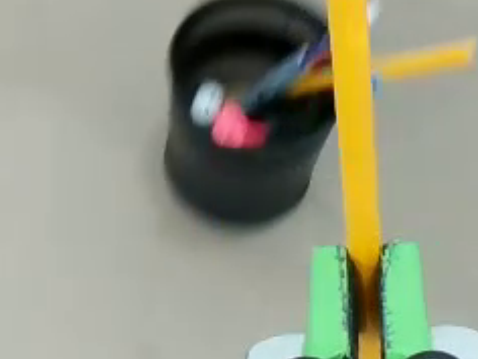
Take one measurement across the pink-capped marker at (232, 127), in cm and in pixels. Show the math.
True span ≈ 2.2 cm
Edge pixels: (217, 116), (259, 147)
Span in pixels = √((259 − 217)² + (147 − 116)²) = 52 px
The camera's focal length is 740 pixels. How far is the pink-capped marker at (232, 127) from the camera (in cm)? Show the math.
Depth = focal length × true span ÷ span in pixels = 740 × 2.2 ÷ 52 = 31.3 cm
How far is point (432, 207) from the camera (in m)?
0.412
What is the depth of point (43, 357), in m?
0.323
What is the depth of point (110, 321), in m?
0.340
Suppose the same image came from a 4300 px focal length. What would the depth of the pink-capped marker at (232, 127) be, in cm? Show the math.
Depth = focal length × true span ÷ span in pixels = 4300 × 2.2 ÷ 52 = 181.9 cm
